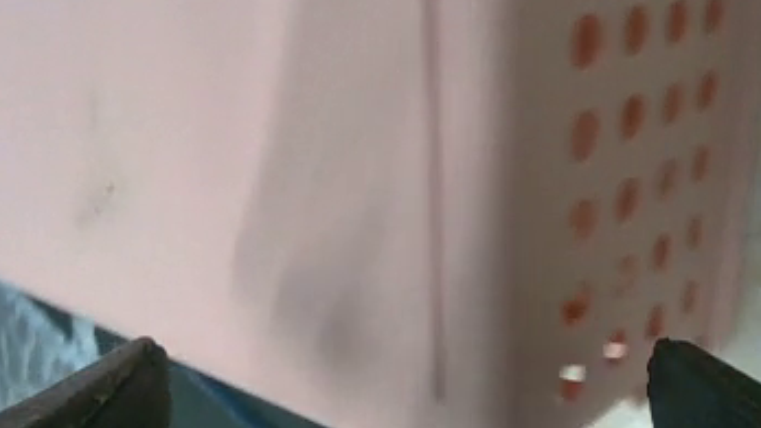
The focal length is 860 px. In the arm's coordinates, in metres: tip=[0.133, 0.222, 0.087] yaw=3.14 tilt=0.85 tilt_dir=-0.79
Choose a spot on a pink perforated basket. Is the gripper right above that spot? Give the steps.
Pink perforated basket: at (341, 23)
Spot straight below the gripper: (414, 354)
Error right in the picture ≈ -0.009 m
Error up in the picture ≈ 0.055 m
Picture right, in the arm's axes = (cos(yaw), sin(yaw)) = (cos(3.14), sin(3.14)) = (-1.000, 0.002)
Picture up, in the arm's axes = (-sin(yaw), cos(yaw)) = (-0.002, -1.000)
Move = error right × picture right + error up × picture up = -0.009 × (-1.000, 0.002) + 0.055 × (-0.002, -1.000) = (0.009, -0.055) m
Target = tip + move = (0.133, 0.222) + (0.009, -0.055) = (0.142, 0.167) m
Length of the move = √(0.009² + (-0.055)²) = 0.056 m
Lined up (within 0.02 m)? 0.056 ≥ 0.02, so no
